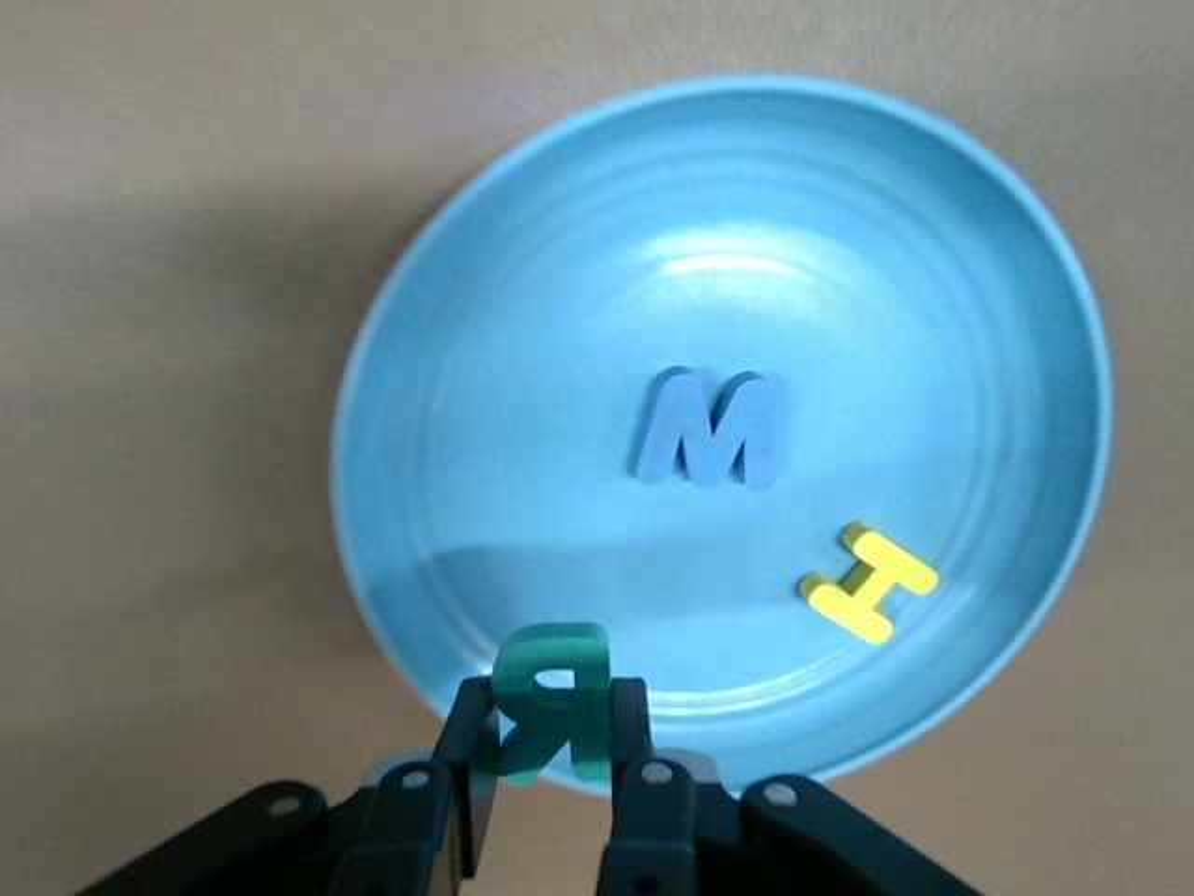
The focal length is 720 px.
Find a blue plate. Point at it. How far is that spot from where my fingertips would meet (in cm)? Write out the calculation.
Where the fingertips would meet: pixel (553, 714), depth ≈ 16.4 cm
Blue plate: pixel (803, 234), depth ≈ 17.8 cm
Ahead = object depth - fingertip depth = 17.8 - 16.4 = 1.4 cm
Right of the fingertips ≈ 6.1 cm
Down from the fingertips ≈ -11.3 cm
Total distance = √(ahead² + right² + down²) = √(1.4² + 6.1² + (-11.3)²) = 12.9 cm
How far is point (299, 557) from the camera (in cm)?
21.0
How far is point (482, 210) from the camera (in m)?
0.16
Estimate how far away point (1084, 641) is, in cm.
23.7
